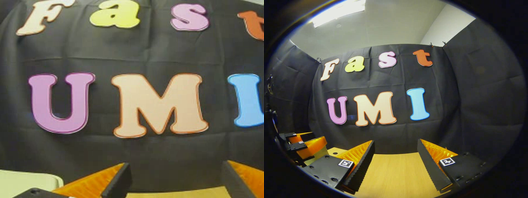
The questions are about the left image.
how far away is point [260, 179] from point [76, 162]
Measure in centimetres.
Best guess: 73.5 cm.
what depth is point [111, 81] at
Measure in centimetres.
About 68.9 cm.
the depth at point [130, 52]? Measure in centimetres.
About 71.8 cm.
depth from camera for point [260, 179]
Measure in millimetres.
It's roughly 89 mm from the lens.
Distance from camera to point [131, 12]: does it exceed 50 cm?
yes
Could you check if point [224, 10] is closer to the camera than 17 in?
no
